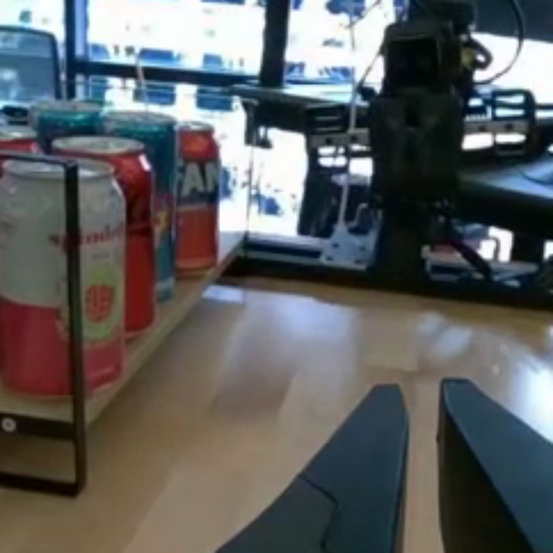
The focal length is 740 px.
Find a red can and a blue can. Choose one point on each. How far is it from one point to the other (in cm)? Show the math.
Red can: pixel (199, 174), depth: about 57.9 cm
Blue can: pixel (62, 117), depth: about 46.5 cm
Difference across the image: about 6.9 cm
Depth difference = 57.9 - 46.5 = 11.4 cm
Straight-line distance = sqrt(difference across the image^2 + depth difference^2) = sqrt(6.9^2 + 11.4^2) = 13.3 cm
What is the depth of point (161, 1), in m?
3.253
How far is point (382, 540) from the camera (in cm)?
6.1
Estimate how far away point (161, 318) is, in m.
0.508
